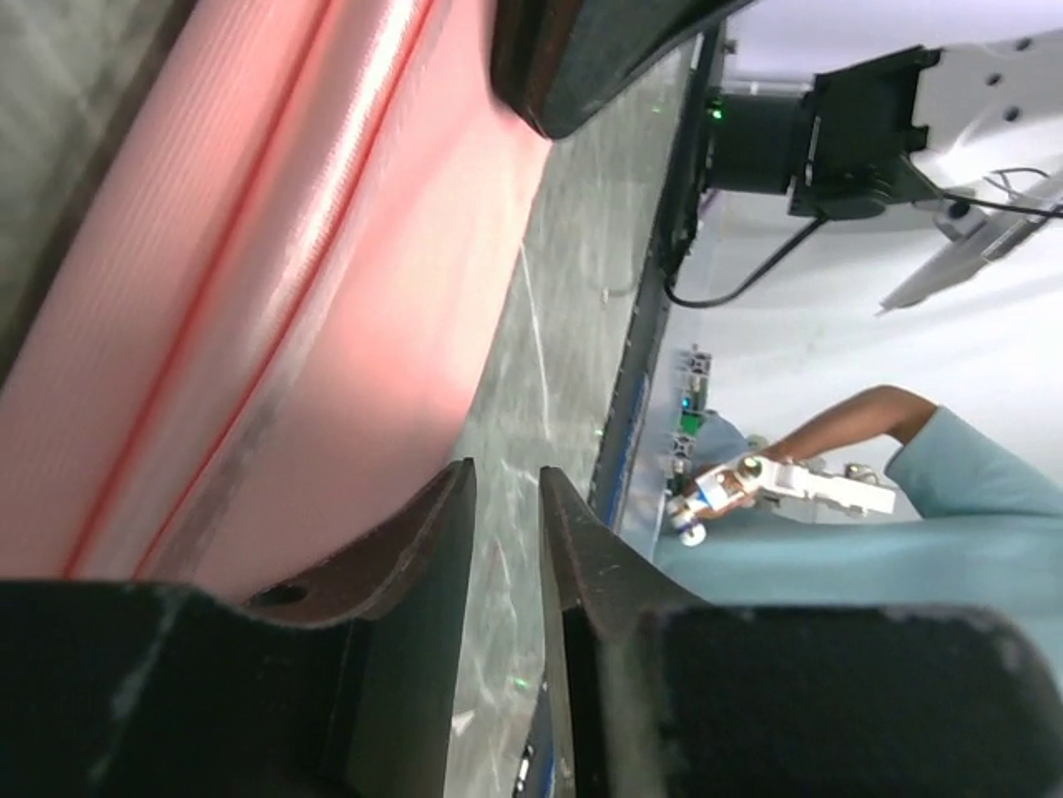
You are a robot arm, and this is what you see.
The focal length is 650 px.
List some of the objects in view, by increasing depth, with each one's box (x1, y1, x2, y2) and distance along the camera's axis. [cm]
- pink fabric: [0, 0, 548, 597], 7.4 cm
- green circuit board: [679, 411, 704, 437], 94.6 cm

